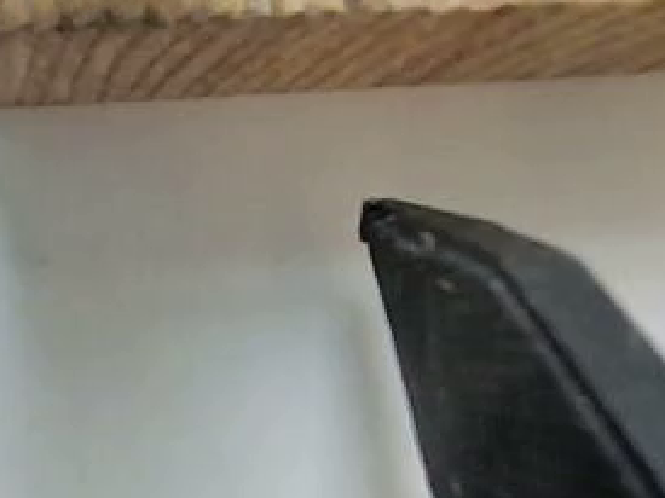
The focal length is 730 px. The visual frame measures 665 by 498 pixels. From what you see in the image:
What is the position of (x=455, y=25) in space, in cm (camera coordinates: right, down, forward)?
(1.6, -3.0, 10.4)

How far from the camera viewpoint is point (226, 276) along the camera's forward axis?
0.11m

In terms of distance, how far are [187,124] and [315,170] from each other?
21 millimetres

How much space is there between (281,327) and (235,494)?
23 mm

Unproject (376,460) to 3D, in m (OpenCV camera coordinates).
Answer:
(0.005, 0.029, 0.110)

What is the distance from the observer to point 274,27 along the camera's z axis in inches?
3.66

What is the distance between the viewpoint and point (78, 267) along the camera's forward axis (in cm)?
10.0

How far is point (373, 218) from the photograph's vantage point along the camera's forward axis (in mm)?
99

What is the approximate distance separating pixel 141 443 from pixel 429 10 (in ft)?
0.23

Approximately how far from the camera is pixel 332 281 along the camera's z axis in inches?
4.43

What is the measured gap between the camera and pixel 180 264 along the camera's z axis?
0.344ft

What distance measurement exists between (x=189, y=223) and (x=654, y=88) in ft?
0.28

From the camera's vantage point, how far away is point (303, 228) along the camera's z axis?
0.368 ft

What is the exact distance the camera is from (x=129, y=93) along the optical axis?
10.3cm

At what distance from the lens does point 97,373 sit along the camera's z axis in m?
0.10

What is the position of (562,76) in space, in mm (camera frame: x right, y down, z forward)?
(37, -29, 132)
